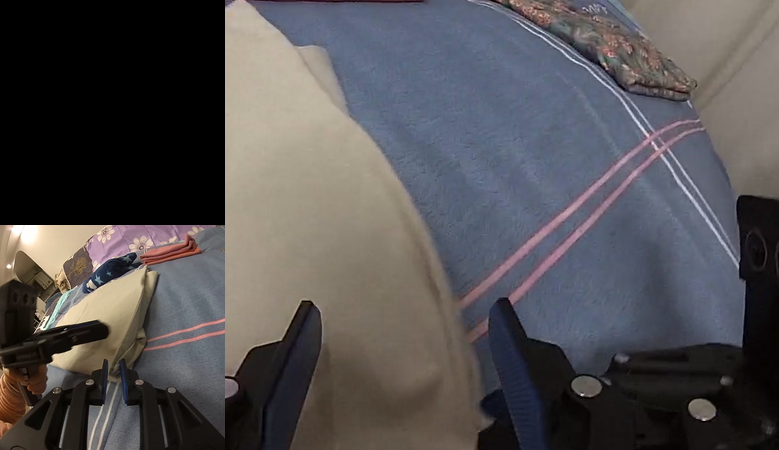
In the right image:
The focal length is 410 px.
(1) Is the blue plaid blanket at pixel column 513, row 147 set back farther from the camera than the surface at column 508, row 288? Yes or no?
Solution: Yes
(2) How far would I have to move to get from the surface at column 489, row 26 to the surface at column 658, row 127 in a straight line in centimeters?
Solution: 18.7
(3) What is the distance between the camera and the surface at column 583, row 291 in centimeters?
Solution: 22.0
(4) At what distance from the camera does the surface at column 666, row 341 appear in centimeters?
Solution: 23.8
